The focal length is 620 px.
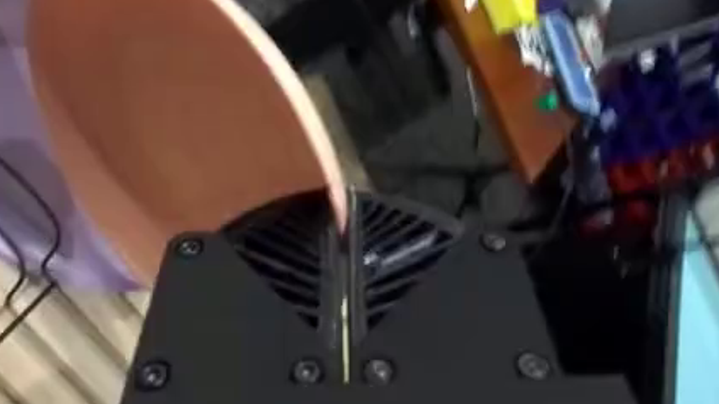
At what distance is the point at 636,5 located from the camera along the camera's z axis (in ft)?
6.473

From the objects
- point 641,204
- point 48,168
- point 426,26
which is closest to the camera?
point 48,168

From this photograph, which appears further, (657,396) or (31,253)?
(657,396)

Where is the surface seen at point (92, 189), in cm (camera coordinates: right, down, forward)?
(-10.9, -0.5, 24.9)

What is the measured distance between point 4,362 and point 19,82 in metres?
0.155

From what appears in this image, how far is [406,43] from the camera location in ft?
8.750

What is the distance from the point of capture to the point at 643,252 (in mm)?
1790

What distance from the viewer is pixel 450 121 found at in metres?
2.790

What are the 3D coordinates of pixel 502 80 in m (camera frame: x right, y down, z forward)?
(0.314, -0.268, 1.360)

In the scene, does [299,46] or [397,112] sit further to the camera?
[397,112]

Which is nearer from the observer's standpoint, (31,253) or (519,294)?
(519,294)

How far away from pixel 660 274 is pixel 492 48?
75.9 cm

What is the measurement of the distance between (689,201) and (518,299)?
7.120 ft

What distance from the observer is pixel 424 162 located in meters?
2.505

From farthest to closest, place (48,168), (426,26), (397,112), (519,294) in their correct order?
(426,26)
(397,112)
(48,168)
(519,294)

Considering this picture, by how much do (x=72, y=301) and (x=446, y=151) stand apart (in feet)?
7.862

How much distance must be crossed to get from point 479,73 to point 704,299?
1.035m

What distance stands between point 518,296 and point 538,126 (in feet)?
4.543

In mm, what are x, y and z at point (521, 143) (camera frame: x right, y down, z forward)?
(348, -128, 1345)

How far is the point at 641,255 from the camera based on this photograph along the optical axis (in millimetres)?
1781

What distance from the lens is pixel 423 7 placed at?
279.4 centimetres

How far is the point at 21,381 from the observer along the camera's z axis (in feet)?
1.144

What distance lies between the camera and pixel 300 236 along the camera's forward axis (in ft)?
0.538
